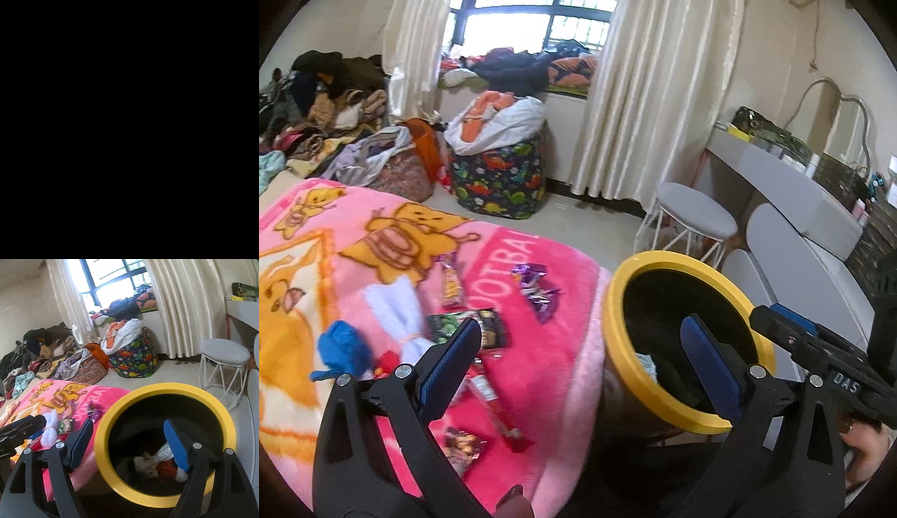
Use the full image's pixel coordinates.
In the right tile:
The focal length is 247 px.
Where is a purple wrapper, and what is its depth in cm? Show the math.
Location: (536, 289)
Endpoints: (523, 263), (554, 312)
Size in pixels = √((554 − 523)² + (312 − 263)²) = 58 px
Real size ≈ 6.8 cm
Distance from the camera = focal length × real size ÷ size in pixels = 247 × 6.8 ÷ 58 = 29.0 cm
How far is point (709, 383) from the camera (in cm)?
7.6
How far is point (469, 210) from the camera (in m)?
1.218
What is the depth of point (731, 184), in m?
1.240
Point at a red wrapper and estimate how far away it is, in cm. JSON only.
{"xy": [499, 410], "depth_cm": 15.3}
